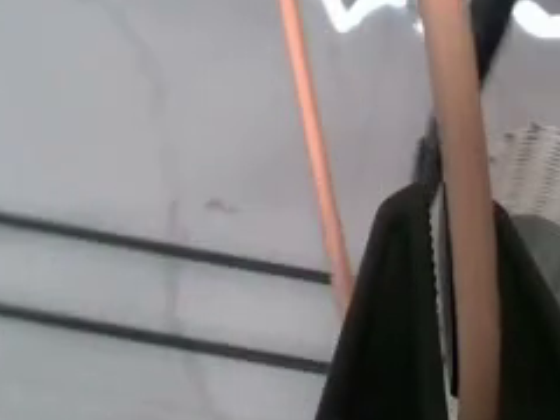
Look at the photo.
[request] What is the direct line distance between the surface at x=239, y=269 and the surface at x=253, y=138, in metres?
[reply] roughly 0.25 m
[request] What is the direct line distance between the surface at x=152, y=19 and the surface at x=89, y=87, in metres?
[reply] roughly 0.18 m
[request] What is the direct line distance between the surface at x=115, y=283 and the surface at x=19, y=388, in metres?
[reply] roughly 0.20 m
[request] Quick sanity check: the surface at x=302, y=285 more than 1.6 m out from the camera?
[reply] no
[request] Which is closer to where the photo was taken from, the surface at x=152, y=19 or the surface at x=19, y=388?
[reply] the surface at x=19, y=388
